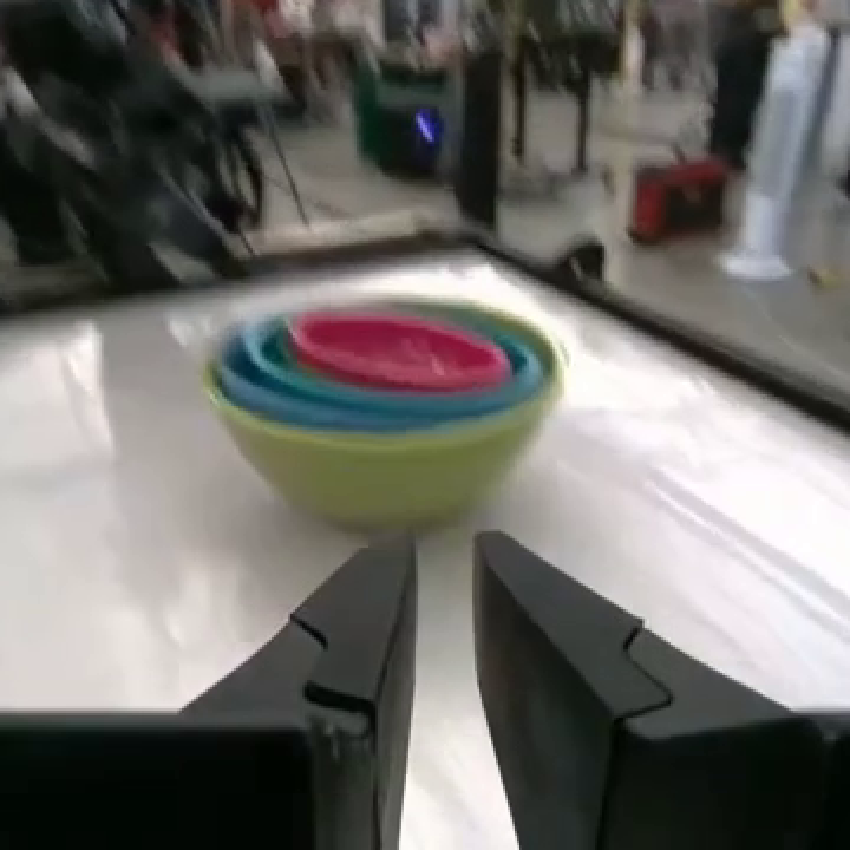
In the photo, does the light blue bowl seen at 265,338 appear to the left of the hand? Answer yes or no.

yes

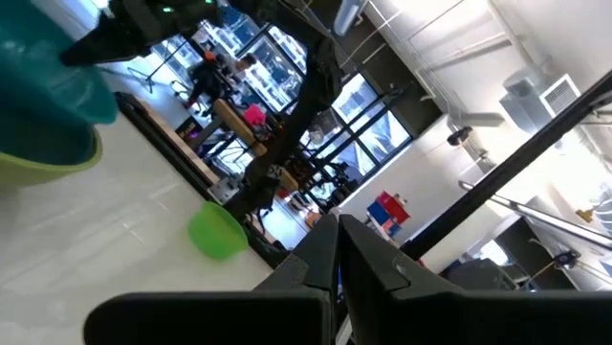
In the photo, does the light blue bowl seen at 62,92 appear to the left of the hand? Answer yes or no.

yes

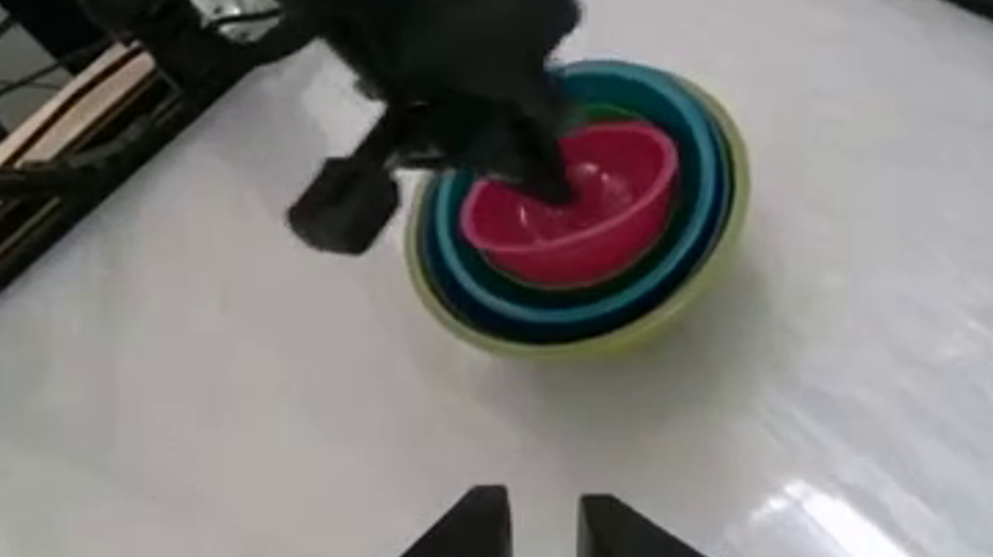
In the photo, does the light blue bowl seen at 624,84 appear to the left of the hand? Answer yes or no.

no

